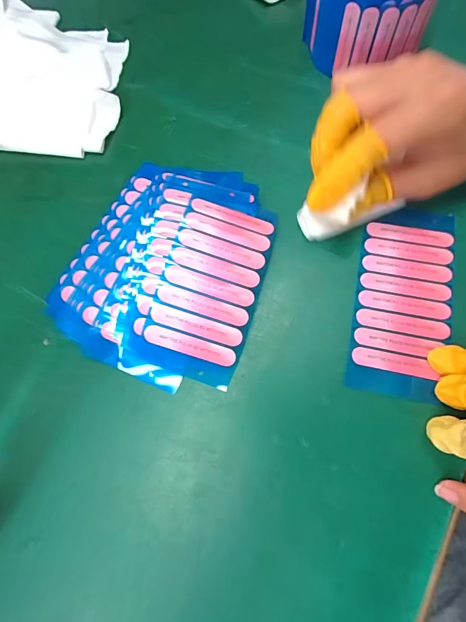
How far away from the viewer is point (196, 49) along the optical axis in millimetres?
292

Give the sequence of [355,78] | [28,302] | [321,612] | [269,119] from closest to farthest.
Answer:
[321,612] < [355,78] < [28,302] < [269,119]

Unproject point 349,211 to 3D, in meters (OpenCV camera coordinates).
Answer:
(0.064, -0.055, 0.203)

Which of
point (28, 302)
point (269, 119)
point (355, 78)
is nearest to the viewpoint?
point (355, 78)

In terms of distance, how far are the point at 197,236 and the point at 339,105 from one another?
0.102 m

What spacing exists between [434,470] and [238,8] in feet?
1.214

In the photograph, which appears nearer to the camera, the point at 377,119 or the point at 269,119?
the point at 377,119

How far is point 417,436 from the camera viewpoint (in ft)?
0.633

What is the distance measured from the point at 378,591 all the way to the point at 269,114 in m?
0.295

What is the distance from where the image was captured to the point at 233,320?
20.7cm

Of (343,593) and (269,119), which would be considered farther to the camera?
(269,119)

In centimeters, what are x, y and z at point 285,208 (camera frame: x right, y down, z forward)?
(3.4, -6.6, 23.8)

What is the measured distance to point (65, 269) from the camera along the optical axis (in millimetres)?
233

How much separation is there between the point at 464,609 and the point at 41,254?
1.239ft

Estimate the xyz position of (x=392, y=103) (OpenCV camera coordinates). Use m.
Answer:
(0.079, -0.103, 0.181)

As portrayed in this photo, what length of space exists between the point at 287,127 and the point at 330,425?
20.4 centimetres

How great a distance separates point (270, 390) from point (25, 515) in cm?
14.5

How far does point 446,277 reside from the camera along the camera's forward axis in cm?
21.8

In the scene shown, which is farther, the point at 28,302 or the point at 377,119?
the point at 28,302

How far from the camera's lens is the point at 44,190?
0.255m

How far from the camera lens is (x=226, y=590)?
0.176 meters

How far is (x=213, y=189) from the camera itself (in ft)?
0.771

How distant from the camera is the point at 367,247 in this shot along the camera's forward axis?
0.229 meters
